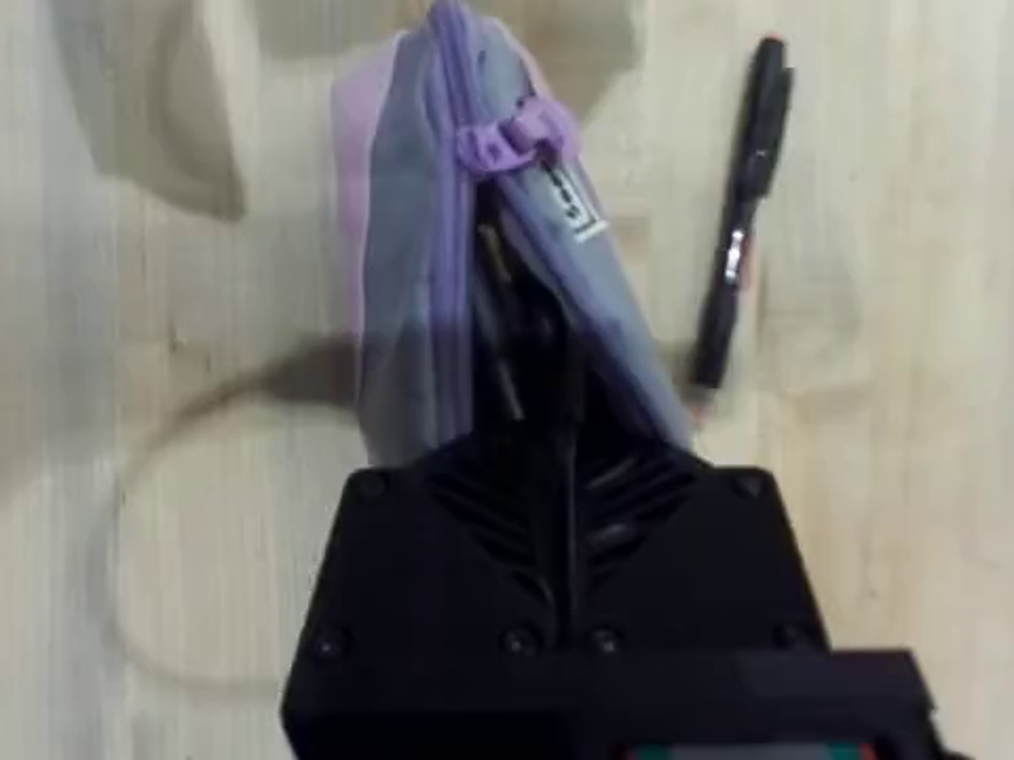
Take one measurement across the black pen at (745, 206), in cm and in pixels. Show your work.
Real span ≈ 12.7 cm
Edges: (710, 391), (778, 41)
Span in pixels = √((778 − 710)² + (391 − 41)²) = 357 px
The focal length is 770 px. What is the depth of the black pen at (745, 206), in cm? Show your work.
Distance from the camera = focal length × real span / span in pixels = 770 × 12.7 / 357 = 27.4 cm
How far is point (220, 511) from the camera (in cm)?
27.2
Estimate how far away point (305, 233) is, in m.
0.268
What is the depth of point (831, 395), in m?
0.298
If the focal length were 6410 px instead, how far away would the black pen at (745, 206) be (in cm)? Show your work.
Distance from the camera = focal length × real span / span in pixels = 6410 × 12.7 / 357 = 228.0 cm
